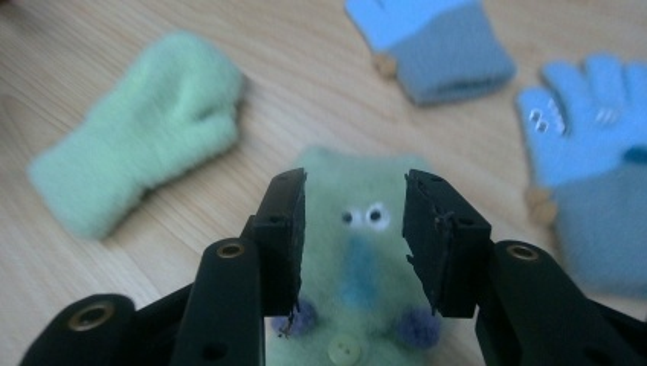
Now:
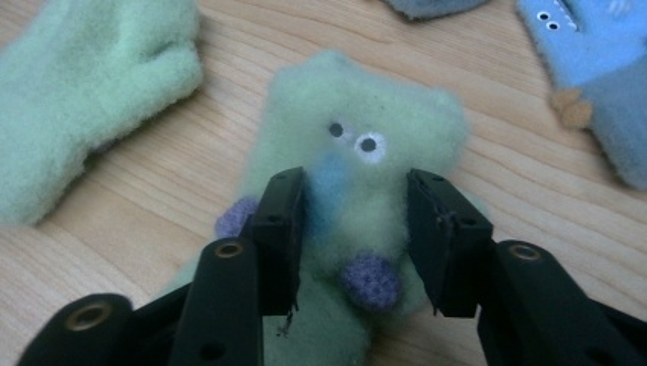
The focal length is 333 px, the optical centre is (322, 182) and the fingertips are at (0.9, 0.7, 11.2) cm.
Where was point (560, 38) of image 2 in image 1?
[545, 140]
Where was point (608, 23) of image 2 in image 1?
[593, 131]
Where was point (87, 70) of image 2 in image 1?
[153, 127]
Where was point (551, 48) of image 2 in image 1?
[536, 147]
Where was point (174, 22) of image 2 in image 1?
[221, 92]
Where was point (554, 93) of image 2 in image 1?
[530, 189]
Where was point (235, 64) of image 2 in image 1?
[265, 125]
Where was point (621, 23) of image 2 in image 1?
[604, 133]
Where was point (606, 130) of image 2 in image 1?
[564, 232]
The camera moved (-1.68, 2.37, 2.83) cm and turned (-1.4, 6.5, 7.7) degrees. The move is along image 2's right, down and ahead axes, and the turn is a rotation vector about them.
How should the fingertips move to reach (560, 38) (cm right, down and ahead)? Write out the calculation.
Same point in image 1: (545, 140)
Lens distortion: small
Without the rotation = (545, 140) rotated by (1.4, -6.5, -7.7) degrees = (487, 109)
Shift in x = 487 - 560 = -73 px
Pixels from centre = 487 - 322 = 165 px
Depth = (focal length × move right - pixels from centre × move ahead) / shift = (333 × (-1.68) - 165 × 2.83) / (-73) = (-559.44 - 466.95) / (-73) = -1026.39 / (-73) = 14.1 cm
Right of the camera ≈ 10.2 cm
Down from the camera ≈ -6.2 cm
Offset = (right, down, depth) - fingertips = (10.2, -6.2, 14.1) - (0.9, 0.7, 11.2) = (9.3, -6.9, 2.9) cm
Between the fingers? no
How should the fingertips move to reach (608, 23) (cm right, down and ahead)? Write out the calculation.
Same point in image 1: (593, 131)
Lens distortion: small
Without the rotation = (593, 131) rotated by (1.4, -6.5, -7.7) degrees = (528, 96)
Shift in x = 528 - 608 = -80 px
Pixels from centre = 528 - 322 = 206 px
Depth = (focal length × move right - pixels from centre × move ahead) / shift = (333 × (-1.68) - 206 × 2.83) / (-80) = (-559.44 - 582.98) / (-80) = -1142.42 / (-80) = 14.3 cm
Right of the camera = (x - centre x) × depth / focal length = (608 - 322) × 14.3 / 333 = 12.3 cm
Down from the camera = (y - centre y) × depth / focal length = (23 - 182) × 14.3 / 333 = -6.8 cm
Offset = (right, down, depth) - fingertips = (12.3, -6.8, 14.3) - (0.9, 0.7, 11.2) = (11.4, -7.5, 3.1) cm
Between the fingers? no
